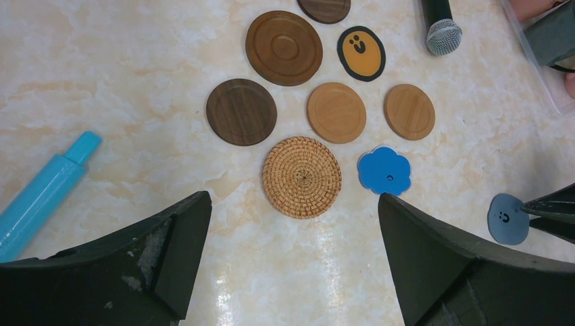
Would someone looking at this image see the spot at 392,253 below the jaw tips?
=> Yes.
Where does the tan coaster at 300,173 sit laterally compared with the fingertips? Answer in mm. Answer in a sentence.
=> The TCP must translate sideways to align with the tan coaster at 300,173, by 10 millimeters right.
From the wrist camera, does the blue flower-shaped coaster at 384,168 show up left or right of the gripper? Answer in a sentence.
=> With respect to the fingers, the blue flower-shaped coaster at 384,168 is located on the right.
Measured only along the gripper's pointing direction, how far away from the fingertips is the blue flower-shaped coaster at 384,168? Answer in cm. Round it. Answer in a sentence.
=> Only counting the approach direction, the blue flower-shaped coaster at 384,168 is forward of the fingertip plane by 19 centimeters.
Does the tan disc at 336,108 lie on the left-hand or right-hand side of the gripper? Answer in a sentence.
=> To reach the tan disc at 336,108, the hand has to go right.
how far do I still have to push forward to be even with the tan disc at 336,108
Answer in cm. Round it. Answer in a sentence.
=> The tan disc at 336,108 lies ahead of the gripper tips, along the gripper axis, by 25 centimeters.
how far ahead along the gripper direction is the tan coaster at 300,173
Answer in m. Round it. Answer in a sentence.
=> Looking down the gripper's axis, the fingertips are behind the tan coaster at 300,173 by 0.15 meters.
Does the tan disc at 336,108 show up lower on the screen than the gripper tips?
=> No.
